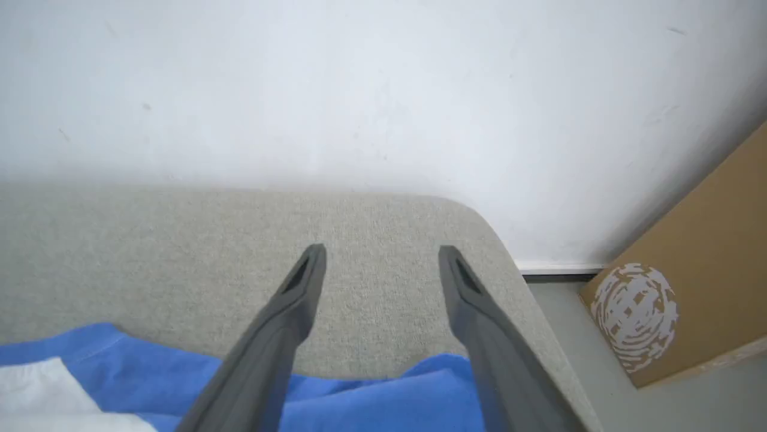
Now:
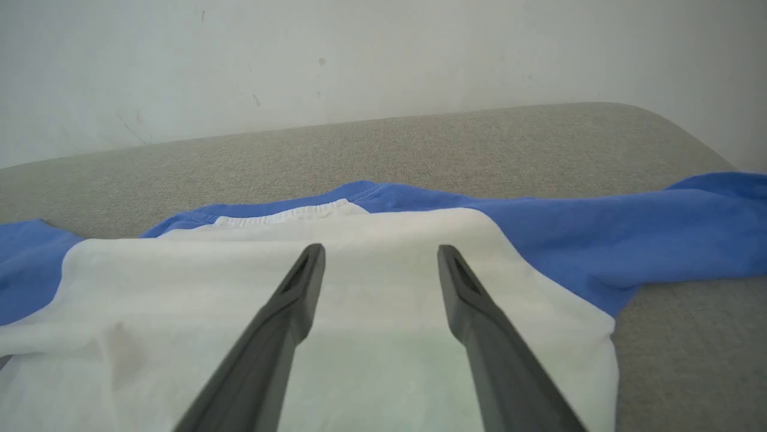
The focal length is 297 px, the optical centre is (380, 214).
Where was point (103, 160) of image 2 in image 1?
out of view
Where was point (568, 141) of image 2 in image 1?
[378, 267]
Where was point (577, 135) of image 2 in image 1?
[390, 258]
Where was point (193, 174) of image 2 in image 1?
out of view
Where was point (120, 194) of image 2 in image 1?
out of view
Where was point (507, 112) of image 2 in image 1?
[338, 216]
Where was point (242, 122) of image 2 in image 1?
[58, 166]
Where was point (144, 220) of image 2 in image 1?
out of view
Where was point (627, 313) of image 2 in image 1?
out of view
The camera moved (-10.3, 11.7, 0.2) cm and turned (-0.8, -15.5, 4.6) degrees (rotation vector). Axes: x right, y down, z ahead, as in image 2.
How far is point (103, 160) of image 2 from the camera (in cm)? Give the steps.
In image 1: out of view, so can't triangulate
Depth by eye ≈ 37.4 cm
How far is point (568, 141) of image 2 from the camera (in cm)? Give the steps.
In image 1: (378, 267)
Lens distortion: small
Corrected for the turn = (378, 267) rotated by (0.8, 15.5, -4.6) degrees = (464, 261)
Disparity in y = 261 − 141 = 120 px
Pixels from centre = 261 − 214 = 47 px
Depth = (focal length × move down − pixels from centre × move ahead) / disparity = (297 × 11.7 − 47 × 0.2) / 120 = (3474.9 − 9.4) / 120 = 3465.5 / 120 = 28.9 cm
